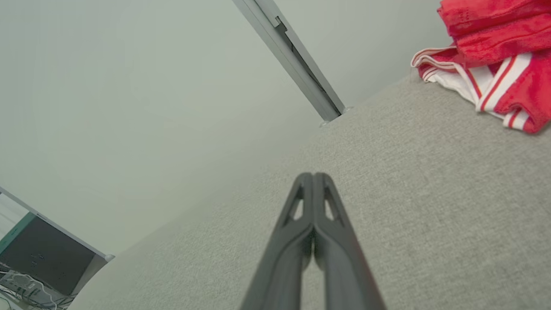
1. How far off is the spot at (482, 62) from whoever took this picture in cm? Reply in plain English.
Approximately 22.0 cm.
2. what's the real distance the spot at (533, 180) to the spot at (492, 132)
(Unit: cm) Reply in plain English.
Straight line: 5.9 cm.
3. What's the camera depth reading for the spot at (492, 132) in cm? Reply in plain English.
It's 20.6 cm away.
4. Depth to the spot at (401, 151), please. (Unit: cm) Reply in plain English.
25.8 cm.
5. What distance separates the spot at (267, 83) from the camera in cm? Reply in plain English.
It's roughly 71.5 cm from the lens.
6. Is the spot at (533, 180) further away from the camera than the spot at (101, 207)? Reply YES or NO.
NO.
